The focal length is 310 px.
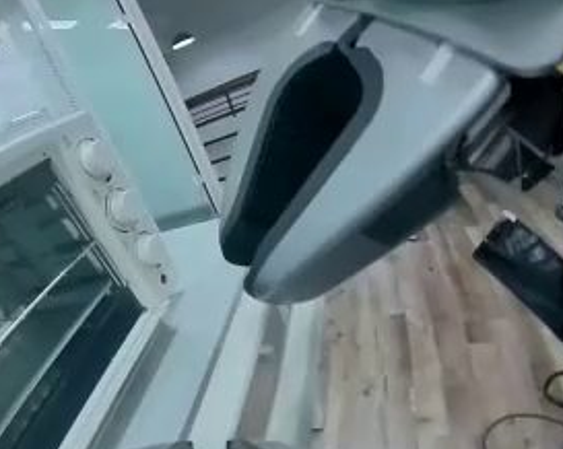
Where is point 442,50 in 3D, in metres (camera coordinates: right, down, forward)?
(0.041, -0.043, 0.074)

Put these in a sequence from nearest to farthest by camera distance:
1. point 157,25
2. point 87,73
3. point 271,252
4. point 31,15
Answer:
point 271,252 < point 31,15 < point 87,73 < point 157,25

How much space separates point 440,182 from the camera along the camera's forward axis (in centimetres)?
7.4

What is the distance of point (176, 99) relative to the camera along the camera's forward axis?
7.689 ft

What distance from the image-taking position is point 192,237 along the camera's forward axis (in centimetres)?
59.0

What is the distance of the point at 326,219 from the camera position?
8.4cm

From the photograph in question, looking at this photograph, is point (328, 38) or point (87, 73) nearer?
point (328, 38)

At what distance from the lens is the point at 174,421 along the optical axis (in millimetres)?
235

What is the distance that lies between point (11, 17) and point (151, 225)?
5.121 feet

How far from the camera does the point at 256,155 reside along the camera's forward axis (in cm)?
12.9

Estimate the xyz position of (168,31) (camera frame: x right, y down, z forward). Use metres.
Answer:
(-1.273, -2.467, 3.507)

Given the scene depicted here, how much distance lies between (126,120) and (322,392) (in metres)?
1.906

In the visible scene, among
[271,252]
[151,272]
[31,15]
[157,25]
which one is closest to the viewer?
[271,252]

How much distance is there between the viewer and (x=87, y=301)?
29.2 centimetres

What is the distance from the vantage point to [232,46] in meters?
3.658

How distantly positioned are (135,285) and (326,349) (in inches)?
38.10

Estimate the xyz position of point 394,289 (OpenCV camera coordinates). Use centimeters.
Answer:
(49.9, 26.8, 135.0)

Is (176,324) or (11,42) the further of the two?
(11,42)

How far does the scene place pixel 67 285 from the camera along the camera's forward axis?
0.341 meters

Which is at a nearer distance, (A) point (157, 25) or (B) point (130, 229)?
(B) point (130, 229)

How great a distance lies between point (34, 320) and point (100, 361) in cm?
15.7

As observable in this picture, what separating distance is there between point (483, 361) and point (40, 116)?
197.6 centimetres

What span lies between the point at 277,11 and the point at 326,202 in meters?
4.297
